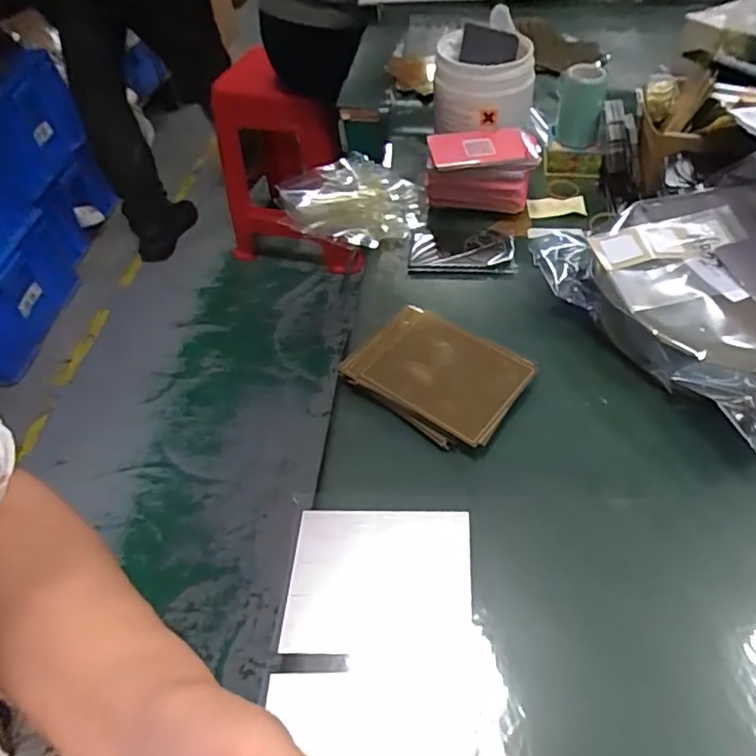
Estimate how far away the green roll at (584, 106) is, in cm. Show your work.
Endpoints: (584, 63), (577, 149)
Physical size ≈ 8.2 cm
Size in pixels = √((584 − 577)² + (149 − 63)²) = 86 px
Focal length ≈ 570 px
Distance = focal length × physical size ÷ size in pixels = 570 × 8.2 ÷ 86 = 54.3 cm
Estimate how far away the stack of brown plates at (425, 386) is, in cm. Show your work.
Endpoints: (379, 329), (504, 418)
Physical size ≈ 10.8 cm
Size in pixels = √((504 − 379)² + (418 − 329)²) = 153 px
Distance = focal length × physical size ÷ size in pixels = 570 × 10.8 ÷ 153 = 40.2 cm
